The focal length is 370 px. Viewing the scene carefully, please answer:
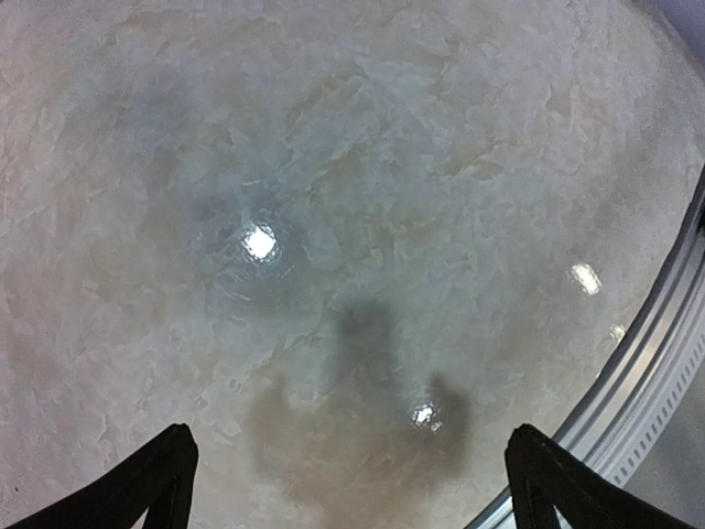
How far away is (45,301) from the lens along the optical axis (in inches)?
8.65

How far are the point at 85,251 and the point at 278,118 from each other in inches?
6.74

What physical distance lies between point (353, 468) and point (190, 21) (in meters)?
0.37

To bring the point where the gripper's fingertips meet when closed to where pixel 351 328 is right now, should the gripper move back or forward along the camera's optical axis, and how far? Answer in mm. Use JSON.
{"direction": "forward", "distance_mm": 154}

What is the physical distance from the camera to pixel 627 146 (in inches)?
11.30

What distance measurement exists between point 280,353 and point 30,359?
209 mm

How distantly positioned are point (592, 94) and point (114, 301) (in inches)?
17.52

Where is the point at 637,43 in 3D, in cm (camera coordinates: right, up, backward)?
(34.3, 25.7, -30.5)

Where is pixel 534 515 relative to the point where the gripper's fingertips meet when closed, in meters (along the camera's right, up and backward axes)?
(0.048, -0.014, 0.018)

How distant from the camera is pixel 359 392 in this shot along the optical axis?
24.4 centimetres

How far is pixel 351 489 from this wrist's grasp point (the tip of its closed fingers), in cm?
18.6

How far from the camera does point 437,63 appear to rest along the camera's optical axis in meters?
0.27

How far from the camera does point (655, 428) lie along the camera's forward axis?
0.27 metres

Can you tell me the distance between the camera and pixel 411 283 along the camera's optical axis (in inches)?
9.95

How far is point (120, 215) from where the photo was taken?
232mm

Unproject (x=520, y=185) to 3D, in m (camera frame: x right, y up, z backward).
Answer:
(0.133, 0.057, -0.268)

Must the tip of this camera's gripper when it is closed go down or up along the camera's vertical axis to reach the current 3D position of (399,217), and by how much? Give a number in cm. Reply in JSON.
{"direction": "up", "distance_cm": 8.1}

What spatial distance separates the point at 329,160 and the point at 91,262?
187 mm

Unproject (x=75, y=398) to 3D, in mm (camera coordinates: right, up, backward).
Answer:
(-207, -105, -218)

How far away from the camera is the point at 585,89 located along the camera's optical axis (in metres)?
0.28

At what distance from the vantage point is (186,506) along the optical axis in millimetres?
84

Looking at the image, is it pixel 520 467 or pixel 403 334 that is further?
pixel 403 334

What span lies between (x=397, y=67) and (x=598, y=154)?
0.20 m

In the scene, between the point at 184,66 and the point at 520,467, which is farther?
the point at 184,66
